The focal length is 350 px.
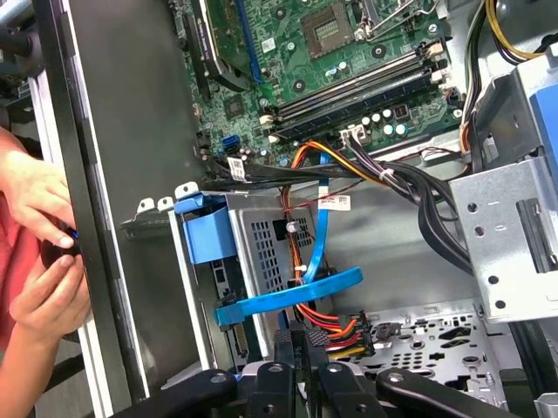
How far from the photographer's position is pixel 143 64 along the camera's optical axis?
0.311 metres

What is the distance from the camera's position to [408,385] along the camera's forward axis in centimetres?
10.4

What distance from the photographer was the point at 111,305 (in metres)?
0.214

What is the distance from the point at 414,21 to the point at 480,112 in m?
0.133

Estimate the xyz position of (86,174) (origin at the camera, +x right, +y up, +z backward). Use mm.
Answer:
(-123, 25, -222)

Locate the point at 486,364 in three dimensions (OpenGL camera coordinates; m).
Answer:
(0.116, -0.084, -0.189)

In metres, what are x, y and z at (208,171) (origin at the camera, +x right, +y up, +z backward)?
(-0.072, 0.044, -0.366)

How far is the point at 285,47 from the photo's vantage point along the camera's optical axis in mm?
330

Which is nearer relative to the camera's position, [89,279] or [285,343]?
[285,343]

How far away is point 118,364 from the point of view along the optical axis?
21.2 cm

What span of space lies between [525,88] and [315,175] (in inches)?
5.88

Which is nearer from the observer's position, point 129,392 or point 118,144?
point 129,392

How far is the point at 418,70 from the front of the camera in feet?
0.905

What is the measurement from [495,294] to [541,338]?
0.111 feet

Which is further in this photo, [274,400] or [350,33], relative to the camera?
[350,33]

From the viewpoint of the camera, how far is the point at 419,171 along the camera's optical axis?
0.756ft

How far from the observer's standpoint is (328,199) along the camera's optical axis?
0.269 meters

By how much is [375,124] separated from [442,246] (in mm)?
145

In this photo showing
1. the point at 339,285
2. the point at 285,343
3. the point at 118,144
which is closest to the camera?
the point at 285,343

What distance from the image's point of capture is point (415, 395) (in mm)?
99

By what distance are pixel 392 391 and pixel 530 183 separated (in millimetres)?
96

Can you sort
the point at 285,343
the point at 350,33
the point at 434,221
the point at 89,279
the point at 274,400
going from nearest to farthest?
the point at 274,400
the point at 285,343
the point at 434,221
the point at 89,279
the point at 350,33

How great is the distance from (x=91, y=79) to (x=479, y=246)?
255mm
